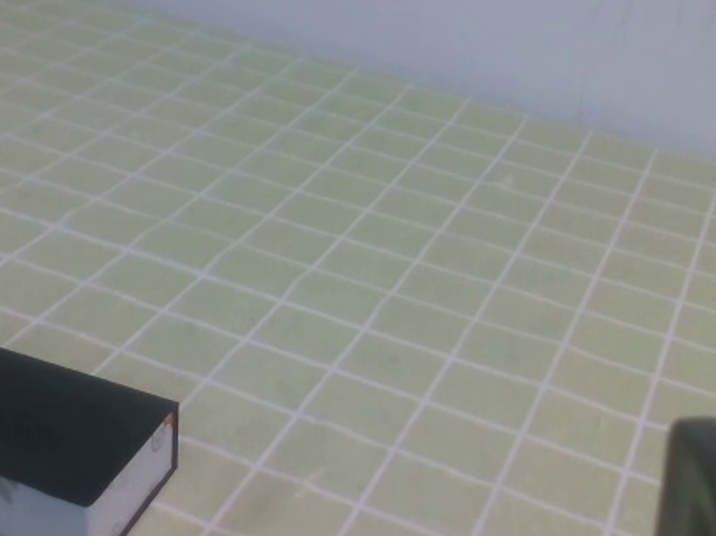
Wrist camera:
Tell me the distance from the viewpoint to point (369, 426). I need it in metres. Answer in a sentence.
Relative to the camera, point (369, 426) sits at a depth of 0.489 metres.
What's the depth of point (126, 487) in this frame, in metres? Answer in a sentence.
Point (126, 487) has a depth from the camera of 0.405 metres.
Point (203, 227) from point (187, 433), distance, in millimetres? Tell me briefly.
Straight-line distance, point (203, 227) to point (187, 433): 184 millimetres.
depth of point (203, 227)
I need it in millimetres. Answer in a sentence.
Point (203, 227) is at a depth of 627 millimetres.
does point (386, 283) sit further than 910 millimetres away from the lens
No
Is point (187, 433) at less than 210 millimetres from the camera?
No
